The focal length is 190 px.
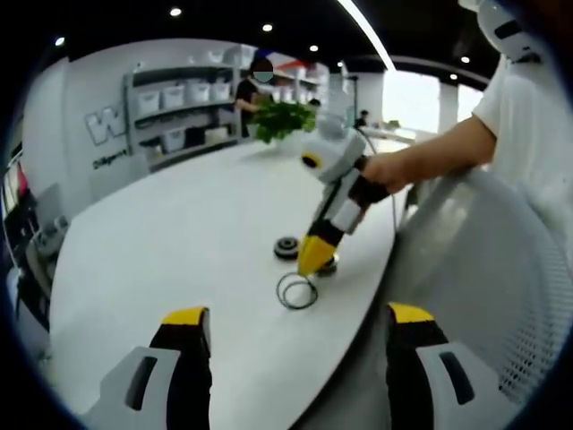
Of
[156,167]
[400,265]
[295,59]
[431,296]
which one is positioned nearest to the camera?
[431,296]

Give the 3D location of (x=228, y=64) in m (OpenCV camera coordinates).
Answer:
(-0.877, -2.134, 1.838)

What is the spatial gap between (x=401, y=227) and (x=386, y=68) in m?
5.506

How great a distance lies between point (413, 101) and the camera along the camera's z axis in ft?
11.246

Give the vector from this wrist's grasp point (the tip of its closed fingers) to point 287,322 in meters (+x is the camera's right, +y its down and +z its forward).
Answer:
(-0.010, 0.060, 0.083)

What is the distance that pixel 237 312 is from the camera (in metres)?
0.210

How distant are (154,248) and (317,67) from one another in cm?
482.6

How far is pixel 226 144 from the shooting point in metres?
2.622

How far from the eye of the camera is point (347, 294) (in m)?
0.230

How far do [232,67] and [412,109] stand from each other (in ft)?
14.064

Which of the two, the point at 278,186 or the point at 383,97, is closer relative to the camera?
the point at 278,186

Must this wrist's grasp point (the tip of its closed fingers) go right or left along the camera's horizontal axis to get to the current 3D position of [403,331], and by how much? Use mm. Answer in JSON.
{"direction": "right", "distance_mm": 49}

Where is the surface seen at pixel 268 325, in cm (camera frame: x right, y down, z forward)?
(-2.9, 12.2, 19.6)

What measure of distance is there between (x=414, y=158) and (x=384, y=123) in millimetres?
4223

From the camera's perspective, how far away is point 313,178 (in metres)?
0.603

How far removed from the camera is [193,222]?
0.395 metres

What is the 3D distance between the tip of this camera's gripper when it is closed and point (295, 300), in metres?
0.119

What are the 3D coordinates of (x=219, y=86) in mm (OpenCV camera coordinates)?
(-911, -1667, 1814)

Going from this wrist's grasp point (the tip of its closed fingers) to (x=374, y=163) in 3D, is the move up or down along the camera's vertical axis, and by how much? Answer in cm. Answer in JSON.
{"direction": "up", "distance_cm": 13.1}

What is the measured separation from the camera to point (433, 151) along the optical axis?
8.55 inches

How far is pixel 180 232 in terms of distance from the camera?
362 millimetres

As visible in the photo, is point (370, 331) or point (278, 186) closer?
point (370, 331)

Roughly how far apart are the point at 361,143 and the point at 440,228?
18.6 cm

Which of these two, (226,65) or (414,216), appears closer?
(414,216)

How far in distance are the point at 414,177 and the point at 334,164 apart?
0.132 meters

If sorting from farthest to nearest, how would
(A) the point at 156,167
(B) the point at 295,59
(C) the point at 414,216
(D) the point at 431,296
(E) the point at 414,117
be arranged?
(E) the point at 414,117, (B) the point at 295,59, (A) the point at 156,167, (C) the point at 414,216, (D) the point at 431,296

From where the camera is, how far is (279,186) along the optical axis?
54.8cm
